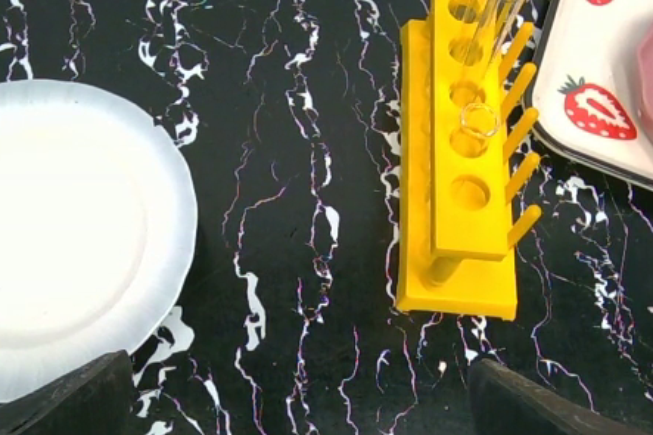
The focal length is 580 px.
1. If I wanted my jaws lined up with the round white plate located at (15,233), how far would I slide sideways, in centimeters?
18.8 cm left
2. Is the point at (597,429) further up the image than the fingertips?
no
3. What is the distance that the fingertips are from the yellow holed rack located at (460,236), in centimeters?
17.6 cm
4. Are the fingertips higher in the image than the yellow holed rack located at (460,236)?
no
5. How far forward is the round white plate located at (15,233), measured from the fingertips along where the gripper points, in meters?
0.185 m
